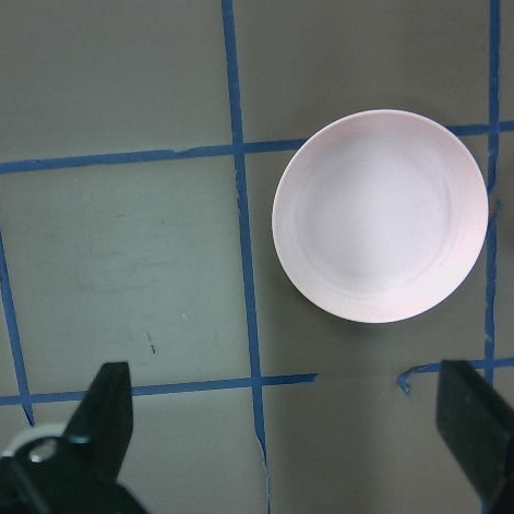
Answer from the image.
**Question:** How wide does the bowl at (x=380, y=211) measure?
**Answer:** 7.7 in

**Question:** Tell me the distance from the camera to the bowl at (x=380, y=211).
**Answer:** 19.2 in

